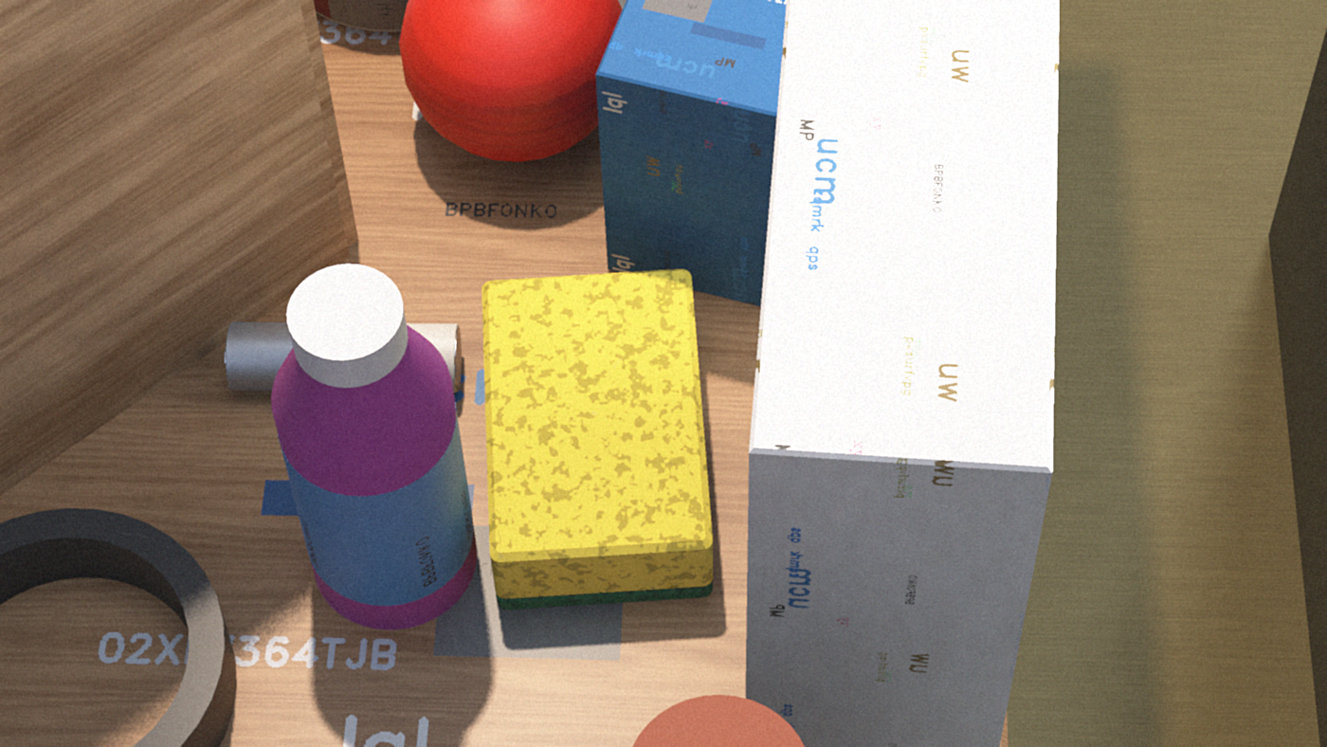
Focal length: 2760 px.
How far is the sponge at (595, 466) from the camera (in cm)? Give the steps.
True span ≈ 10.1 cm
Edges: (584, 275), (604, 603)
Span in the image = √((604 - 584)² + (603 - 275)²) = 329 px
Depth = focal length · true span / span in the image = 2760 · 10.1 / 329 = 84.7 cm
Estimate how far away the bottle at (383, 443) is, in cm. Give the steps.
True span ≈ 4.8 cm
Edges: (286, 467), (457, 426)
Span in the image = √((457 - 286)² + (467 - 426)²) = 176 px
Depth = focal length · true span / span in the image = 2760 · 4.8 / 176 = 75.3 cm
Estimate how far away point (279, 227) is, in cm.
84.3
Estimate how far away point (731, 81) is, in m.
0.791
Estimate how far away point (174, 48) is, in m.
0.753
